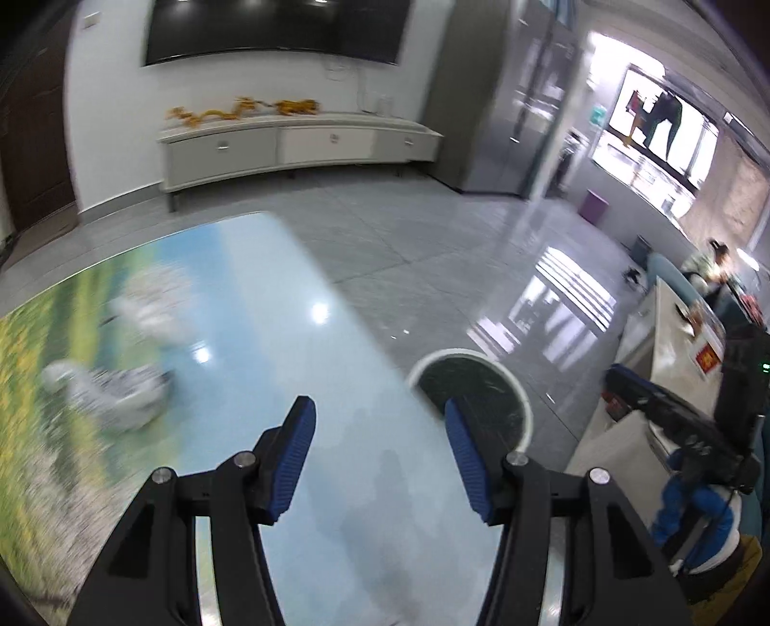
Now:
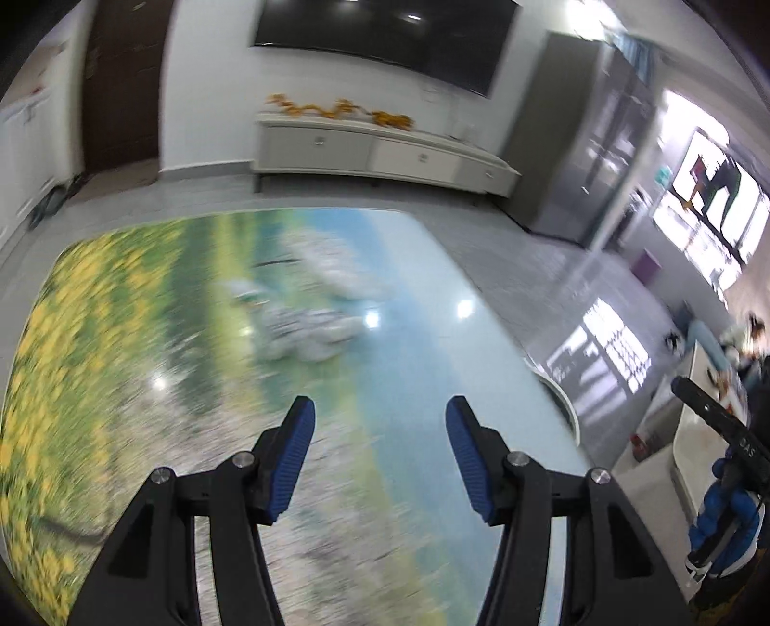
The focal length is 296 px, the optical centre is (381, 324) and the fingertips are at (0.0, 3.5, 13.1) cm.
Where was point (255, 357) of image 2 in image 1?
[95, 430]
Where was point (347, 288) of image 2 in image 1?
[170, 333]
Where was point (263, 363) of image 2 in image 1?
[101, 435]
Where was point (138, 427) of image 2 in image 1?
[39, 506]
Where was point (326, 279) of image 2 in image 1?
[145, 330]
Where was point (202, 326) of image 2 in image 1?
[62, 404]
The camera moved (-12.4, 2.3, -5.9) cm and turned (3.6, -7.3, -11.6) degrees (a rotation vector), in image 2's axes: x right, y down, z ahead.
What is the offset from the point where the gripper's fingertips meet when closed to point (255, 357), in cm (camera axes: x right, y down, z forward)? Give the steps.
Match in image 1: (95, 430)
Lens distortion: too large to triangulate
Depth ≈ 22.8 cm
Right of the camera ≈ -10.3 cm
Down from the camera ≈ 2.8 cm
Offset = (right, down, depth) - fingertips = (-10.3, 2.8, 22.8) - (0.0, 3.5, 13.1) = (-10.3, -0.7, 9.7) cm
Between the fingers? no
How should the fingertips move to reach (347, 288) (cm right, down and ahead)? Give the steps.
Match in image 1: (170, 333)
Lens distortion: too large to triangulate
Depth ≈ 29.2 cm
Right of the camera = (x - centre x) · depth / focal length = (347 - 381) · 29.2 / 296 = -3.4 cm
Down from the camera = (y - centre y) · depth / focal length = (288 - 324) · 29.2 / 296 = -3.6 cm
Offset = (right, down, depth) - fingertips = (-3.4, -3.6, 29.2) - (0.0, 3.5, 13.1) = (-3.4, -7.1, 16.1) cm
Between the fingers? no
